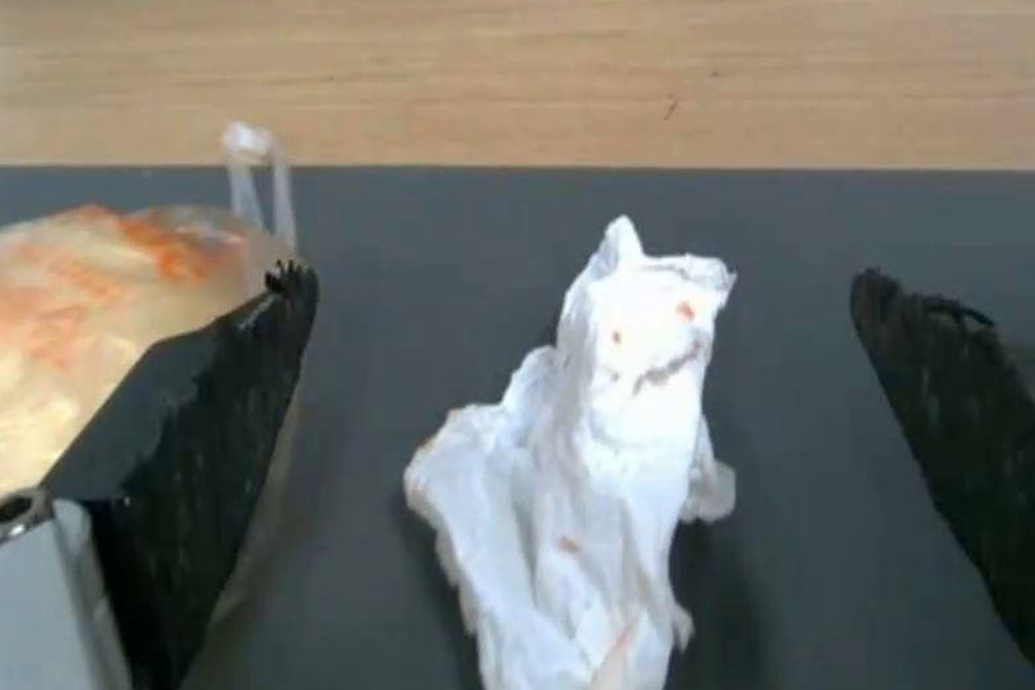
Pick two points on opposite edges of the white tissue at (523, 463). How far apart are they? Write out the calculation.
Physical size ≈ 6.6 cm
Endpoints: (410, 463), (718, 463)
Apparent size = 718 − 410 = 308 px
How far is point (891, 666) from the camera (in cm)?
13.6
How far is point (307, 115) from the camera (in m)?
0.24
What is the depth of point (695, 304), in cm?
13.1
